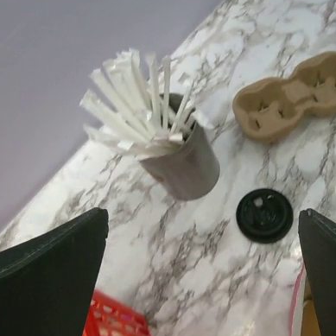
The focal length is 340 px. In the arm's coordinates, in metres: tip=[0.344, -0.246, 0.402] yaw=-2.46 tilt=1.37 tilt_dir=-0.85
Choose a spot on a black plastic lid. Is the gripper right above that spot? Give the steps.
Black plastic lid: pixel (263, 215)
Where the gripper would land: (263, 310)
Error right in the picture ≈ 0.012 m
Error up in the picture ≈ 0.135 m
Picture right, in the arm's axes = (cos(yaw), sin(yaw)) = (cos(-2.46), sin(-2.46)) = (-0.777, -0.630)
Picture up, in the arm's axes = (-sin(yaw), cos(yaw)) = (0.630, -0.777)
Move = error right · picture right + error up · picture up = 0.012 · (-0.777, -0.630) + 0.135 · (0.630, -0.777) = (0.076, -0.112) m
Target = tip + move = (0.344, -0.246) + (0.076, -0.112) = (0.420, -0.358) m
Length of the move = √(0.076² + (-0.112)²) = 0.135 m
Lined up (within 0.02 m)? 0.135 ≥ 0.02, so no
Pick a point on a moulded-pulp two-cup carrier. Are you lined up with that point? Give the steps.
Moulded-pulp two-cup carrier: pixel (301, 94)
Where the gripper would land: (263, 310)
Error right in the picture ≈ 0.089 m
Error up in the picture ≈ 0.317 m
Picture right, in the arm's axes = (cos(yaw), sin(yaw)) = (cos(-2.46), sin(-2.46)) = (-0.777, -0.630)
Picture up, in the arm's axes = (-sin(yaw), cos(yaw)) = (0.630, -0.777)
Move = error right · picture right + error up · picture up = 0.089 · (-0.777, -0.630) + 0.317 · (0.630, -0.777) = (0.131, -0.302) m
Target = tip + move = (0.344, -0.246) + (0.131, -0.302) = (0.475, -0.548) m
Length of the move = √(0.131² + (-0.302)²) = 0.329 m
Lined up (within 0.02 m)? 0.329 ≥ 0.02, so no
